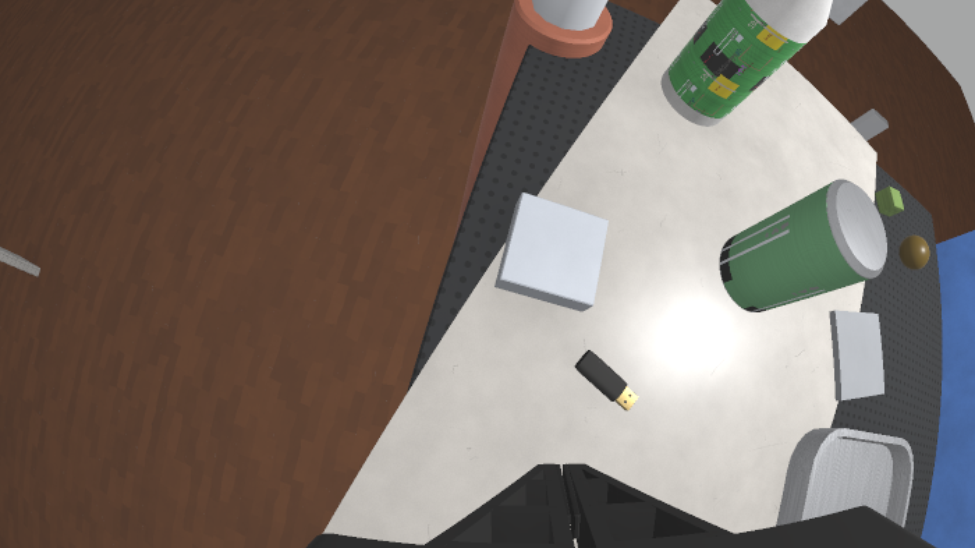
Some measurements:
The bottle: still ahead of the fingertips after they advance 0.23 metres in the direction they face?
=> No.
The tile at x=857, y=354: still ahead of the fingertips after they advance 0.16 metres in the direction they face?
=> Yes.
The surface at x=613, y=240: still ahead of the fingertips after they advance 0.3 metres in the direction they face?
=> No.
The can: still ahead of the fingertips after they advance 0.05 metres in the direction they face?
=> Yes.
